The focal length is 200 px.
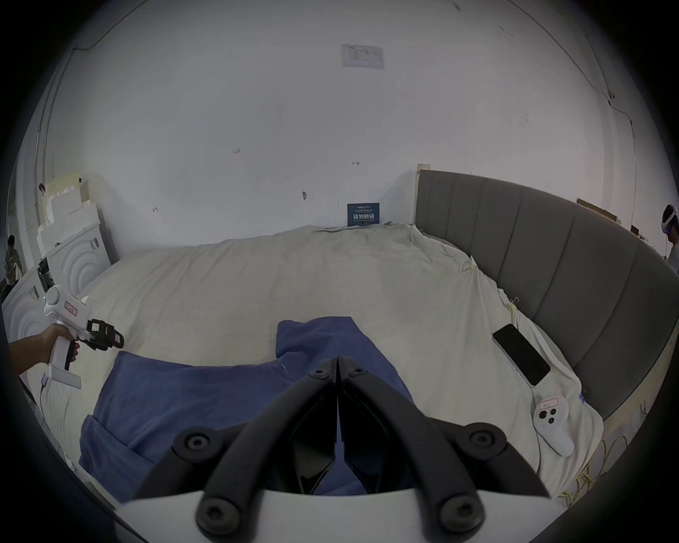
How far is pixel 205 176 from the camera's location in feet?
2.780

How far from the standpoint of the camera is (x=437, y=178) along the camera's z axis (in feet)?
2.384

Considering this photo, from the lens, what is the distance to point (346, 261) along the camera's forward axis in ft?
2.108

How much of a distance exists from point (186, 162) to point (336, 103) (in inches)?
33.85

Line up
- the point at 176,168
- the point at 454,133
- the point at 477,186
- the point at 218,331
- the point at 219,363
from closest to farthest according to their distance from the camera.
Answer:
1. the point at 219,363
2. the point at 218,331
3. the point at 477,186
4. the point at 176,168
5. the point at 454,133

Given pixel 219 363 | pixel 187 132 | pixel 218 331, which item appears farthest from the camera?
pixel 187 132

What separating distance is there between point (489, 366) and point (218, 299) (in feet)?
2.150

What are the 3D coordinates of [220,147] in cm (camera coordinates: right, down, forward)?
(-62.1, -64.4, 79.2)

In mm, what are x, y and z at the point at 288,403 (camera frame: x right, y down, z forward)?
(-19, 49, 62)

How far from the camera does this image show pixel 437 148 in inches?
35.92

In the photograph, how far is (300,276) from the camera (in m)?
0.577

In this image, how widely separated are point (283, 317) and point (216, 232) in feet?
2.903

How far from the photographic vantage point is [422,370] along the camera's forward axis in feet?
0.970

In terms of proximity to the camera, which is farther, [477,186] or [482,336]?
[477,186]

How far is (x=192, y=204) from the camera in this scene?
906 millimetres

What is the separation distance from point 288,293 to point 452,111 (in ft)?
4.263

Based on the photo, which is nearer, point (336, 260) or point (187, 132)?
point (336, 260)

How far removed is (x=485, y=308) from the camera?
0.386 meters

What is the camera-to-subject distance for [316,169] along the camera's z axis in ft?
3.041

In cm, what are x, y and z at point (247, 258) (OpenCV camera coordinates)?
(-35.5, -5.0, 71.7)

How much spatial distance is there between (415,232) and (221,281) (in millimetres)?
766

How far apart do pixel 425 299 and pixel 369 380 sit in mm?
415

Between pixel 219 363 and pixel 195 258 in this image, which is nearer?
pixel 219 363
